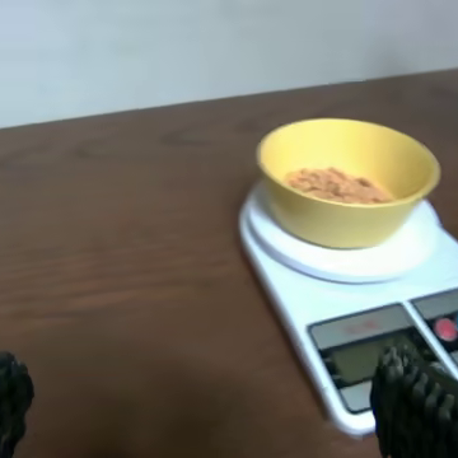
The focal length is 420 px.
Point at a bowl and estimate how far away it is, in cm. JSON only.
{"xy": [349, 180], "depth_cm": 32.5}
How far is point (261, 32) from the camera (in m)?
0.560
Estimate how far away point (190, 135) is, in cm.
50.2
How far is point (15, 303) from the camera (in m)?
0.291
